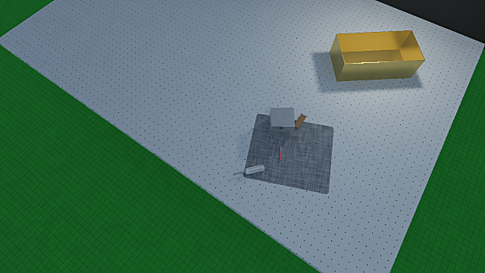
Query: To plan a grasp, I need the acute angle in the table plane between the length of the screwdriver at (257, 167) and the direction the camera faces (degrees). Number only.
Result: 78
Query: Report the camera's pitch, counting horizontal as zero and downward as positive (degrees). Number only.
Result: 63
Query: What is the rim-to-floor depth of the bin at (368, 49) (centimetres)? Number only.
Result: 9.2
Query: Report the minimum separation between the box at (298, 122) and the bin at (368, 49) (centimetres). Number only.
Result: 19.6
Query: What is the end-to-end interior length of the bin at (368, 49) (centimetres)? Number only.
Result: 26.8
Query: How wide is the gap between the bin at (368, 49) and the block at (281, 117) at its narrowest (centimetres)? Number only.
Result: 23.6
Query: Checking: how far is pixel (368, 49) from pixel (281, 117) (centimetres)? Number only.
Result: 49.7
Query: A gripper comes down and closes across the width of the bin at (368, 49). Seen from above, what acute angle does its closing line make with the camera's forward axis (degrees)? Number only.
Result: 3
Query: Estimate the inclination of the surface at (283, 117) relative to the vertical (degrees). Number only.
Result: 90
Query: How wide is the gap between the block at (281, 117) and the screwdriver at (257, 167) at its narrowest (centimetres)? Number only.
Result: 10.8
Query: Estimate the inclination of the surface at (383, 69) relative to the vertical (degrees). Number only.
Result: 0
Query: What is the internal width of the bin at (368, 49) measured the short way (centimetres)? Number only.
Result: 13.5
